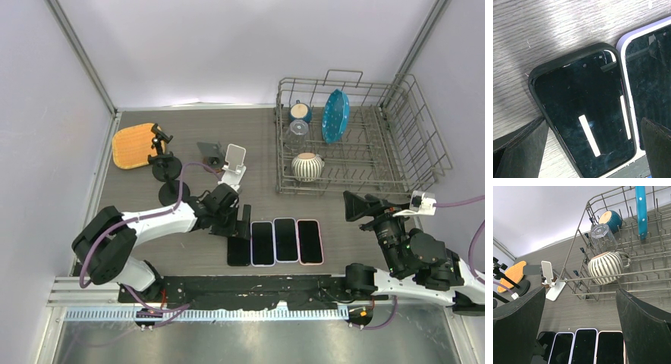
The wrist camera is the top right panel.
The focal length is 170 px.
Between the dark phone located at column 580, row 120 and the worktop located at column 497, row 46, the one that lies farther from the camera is the dark phone.
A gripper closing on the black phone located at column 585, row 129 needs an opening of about 7.5 cm.
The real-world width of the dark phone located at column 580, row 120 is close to 7.1 cm.
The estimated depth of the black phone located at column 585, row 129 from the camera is 16.1 cm.
